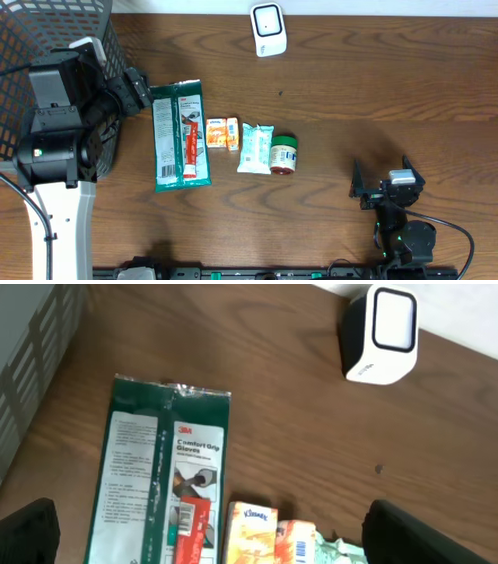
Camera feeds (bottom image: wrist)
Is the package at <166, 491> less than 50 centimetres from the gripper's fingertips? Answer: yes
